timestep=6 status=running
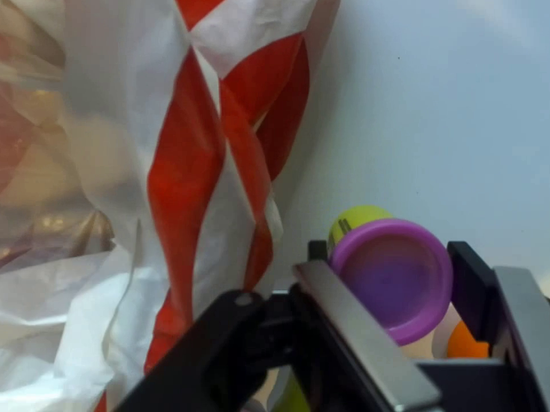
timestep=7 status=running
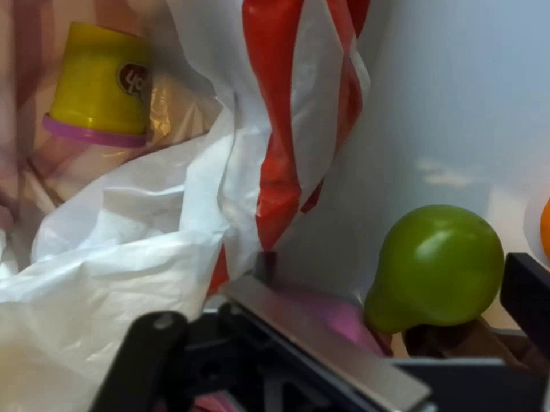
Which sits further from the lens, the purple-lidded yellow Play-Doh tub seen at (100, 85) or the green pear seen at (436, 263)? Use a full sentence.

Measured from the camera, the farther of the green pear seen at (436, 263) and the purple-lidded yellow Play-Doh tub seen at (100, 85) is the purple-lidded yellow Play-Doh tub.

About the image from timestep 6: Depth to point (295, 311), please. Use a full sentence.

Point (295, 311) has a depth from the camera of 11.8 centimetres.

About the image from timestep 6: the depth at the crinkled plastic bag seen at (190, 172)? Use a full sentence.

The crinkled plastic bag seen at (190, 172) appears at a camera distance of 13.0 centimetres.

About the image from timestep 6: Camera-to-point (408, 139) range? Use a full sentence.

In camera coordinates, point (408, 139) has a depth of 22.4 centimetres.

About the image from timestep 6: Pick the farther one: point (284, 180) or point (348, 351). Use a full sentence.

Of point (284, 180) and point (348, 351), the more remote from the camera is point (284, 180).

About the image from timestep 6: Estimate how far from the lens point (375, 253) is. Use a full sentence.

From the lens, point (375, 253) is about 15.1 centimetres away.

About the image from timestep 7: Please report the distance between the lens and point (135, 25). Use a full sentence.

Seen from the camera, point (135, 25) lies at a depth of 23.0 centimetres.

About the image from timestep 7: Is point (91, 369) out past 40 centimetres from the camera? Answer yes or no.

no

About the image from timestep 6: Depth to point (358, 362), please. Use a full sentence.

Along the camera's viewing axis, point (358, 362) is 8.4 centimetres out.

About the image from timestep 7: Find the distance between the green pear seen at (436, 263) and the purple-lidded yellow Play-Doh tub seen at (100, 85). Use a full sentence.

The segment joining the green pear seen at (436, 263) and the purple-lidded yellow Play-Doh tub seen at (100, 85) has a length of 17.9 centimetres.

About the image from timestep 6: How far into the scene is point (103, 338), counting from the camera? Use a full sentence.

From where the picture was taken, point (103, 338) is about 16.8 centimetres away.

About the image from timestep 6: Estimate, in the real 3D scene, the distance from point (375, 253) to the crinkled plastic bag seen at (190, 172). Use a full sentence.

From point (375, 253) to the crinkled plastic bag seen at (190, 172) it is 7.1 centimetres.

